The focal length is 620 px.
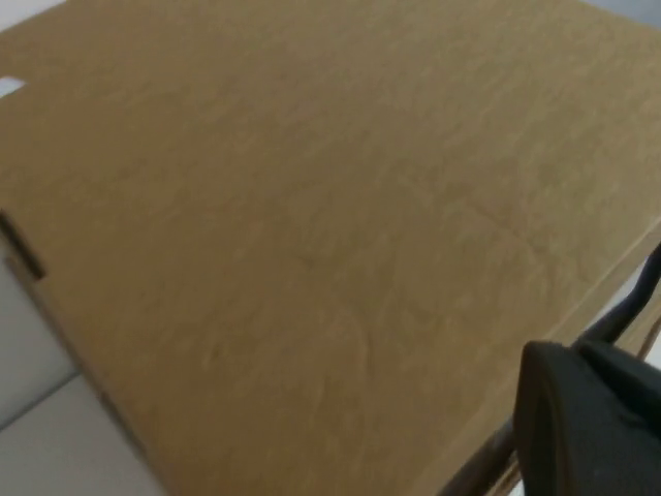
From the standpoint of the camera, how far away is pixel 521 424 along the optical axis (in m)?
0.114

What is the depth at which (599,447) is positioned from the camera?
3.07 inches

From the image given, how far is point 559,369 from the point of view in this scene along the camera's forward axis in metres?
0.099

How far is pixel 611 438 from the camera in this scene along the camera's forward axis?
0.263 feet

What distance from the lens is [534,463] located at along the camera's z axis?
0.343 feet

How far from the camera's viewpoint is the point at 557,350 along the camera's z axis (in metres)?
0.106

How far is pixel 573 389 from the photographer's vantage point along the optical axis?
93 mm

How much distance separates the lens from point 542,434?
0.099 metres
